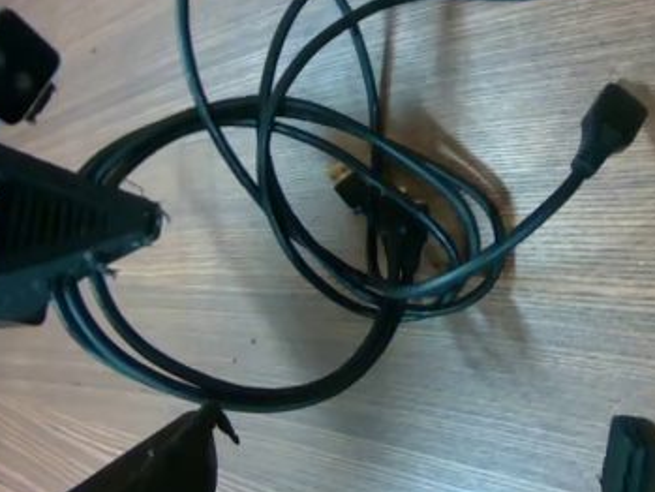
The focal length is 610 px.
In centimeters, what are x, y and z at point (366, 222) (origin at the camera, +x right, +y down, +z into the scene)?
(2.3, -1.3, 33.4)

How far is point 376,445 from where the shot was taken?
336 mm

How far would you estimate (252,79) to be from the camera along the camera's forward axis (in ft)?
1.300

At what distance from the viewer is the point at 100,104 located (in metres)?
0.525

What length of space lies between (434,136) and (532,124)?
54 mm

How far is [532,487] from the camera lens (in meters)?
0.273

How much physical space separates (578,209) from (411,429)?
145 mm

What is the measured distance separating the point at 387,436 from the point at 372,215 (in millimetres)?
119

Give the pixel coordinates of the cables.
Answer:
[370, 215]

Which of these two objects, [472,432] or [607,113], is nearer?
[607,113]

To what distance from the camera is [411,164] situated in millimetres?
296

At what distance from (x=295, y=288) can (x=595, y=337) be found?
0.183 metres

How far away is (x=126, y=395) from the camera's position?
507 mm

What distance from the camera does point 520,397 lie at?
275 millimetres

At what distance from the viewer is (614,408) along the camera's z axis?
0.806ft

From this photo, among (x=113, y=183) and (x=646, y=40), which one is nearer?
(x=646, y=40)

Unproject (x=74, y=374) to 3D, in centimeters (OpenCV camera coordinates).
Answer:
(-21.3, 10.9, 56.2)

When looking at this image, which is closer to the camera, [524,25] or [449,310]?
[524,25]
